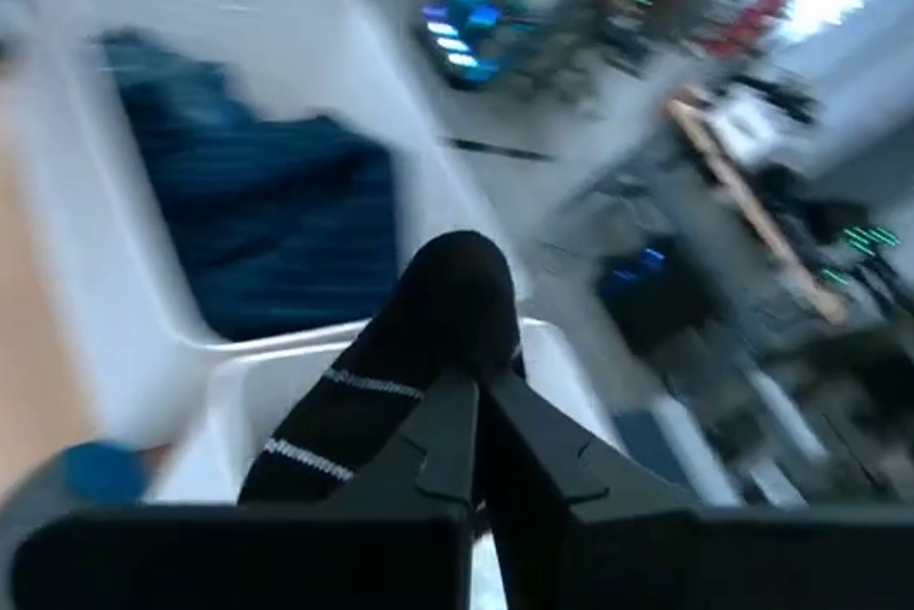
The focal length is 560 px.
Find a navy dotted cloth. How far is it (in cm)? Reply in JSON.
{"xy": [276, 188], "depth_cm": 33.7}
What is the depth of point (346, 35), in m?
0.56
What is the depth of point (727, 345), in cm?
258.4
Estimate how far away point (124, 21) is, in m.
0.46
